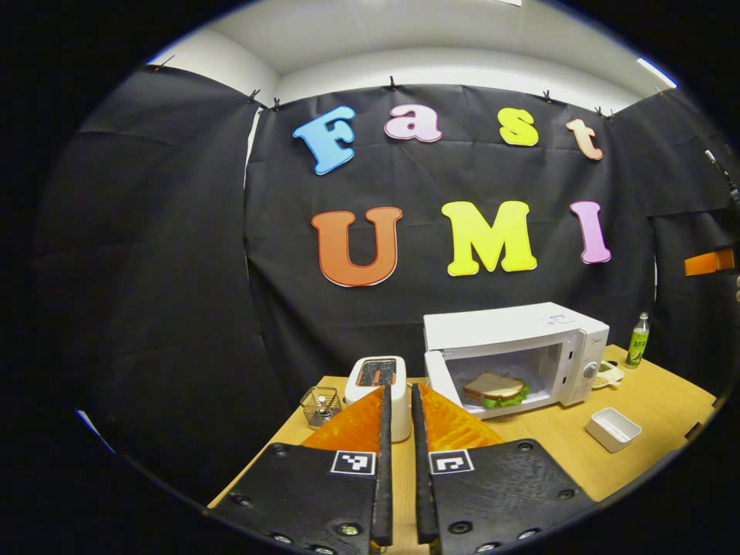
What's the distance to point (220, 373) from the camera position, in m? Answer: 0.609 m.
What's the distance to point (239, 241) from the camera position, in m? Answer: 0.743 m.
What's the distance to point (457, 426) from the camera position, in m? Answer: 0.075 m.
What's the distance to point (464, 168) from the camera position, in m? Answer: 0.761 m.
